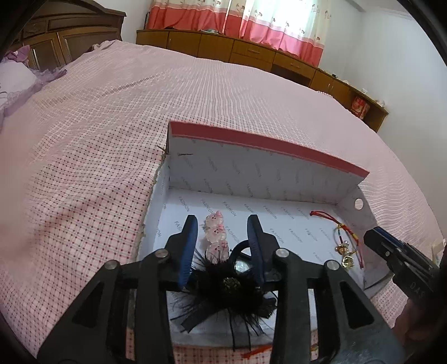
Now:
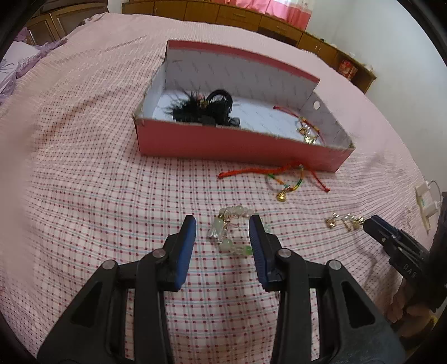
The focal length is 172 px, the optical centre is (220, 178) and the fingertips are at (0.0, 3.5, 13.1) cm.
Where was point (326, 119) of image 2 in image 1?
[368, 225]
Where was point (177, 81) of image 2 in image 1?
[186, 181]
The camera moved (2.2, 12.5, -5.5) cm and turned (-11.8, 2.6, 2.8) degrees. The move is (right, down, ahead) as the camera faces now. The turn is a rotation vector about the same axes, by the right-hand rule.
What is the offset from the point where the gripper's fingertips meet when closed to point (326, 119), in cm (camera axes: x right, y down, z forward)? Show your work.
Same point in image 1: (368, 225)
Lens distortion: too large to triangulate
Depth by eye: about 25.0 cm
Right of the camera: about 18.6 cm
Down from the camera: about -10.4 cm
From the fingertips = (right, down, depth) - fingertips = (18.6, -10.4, 25.0) - (0.0, 3.5, 13.1) = (18.6, -13.9, 11.9) cm
Between the fingers? no
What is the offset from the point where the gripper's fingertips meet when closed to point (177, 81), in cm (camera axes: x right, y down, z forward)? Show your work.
Same point in image 1: (186, 181)
Lens distortion: too large to triangulate
Depth by eye: about 24.5 cm
Right of the camera: about -7.2 cm
Down from the camera: about -16.0 cm
From the fingertips = (right, down, depth) - fingertips = (-7.2, -16.0, 24.5) - (0.0, 3.5, 13.1) = (-7.2, -19.5, 11.4) cm
Between the fingers? no
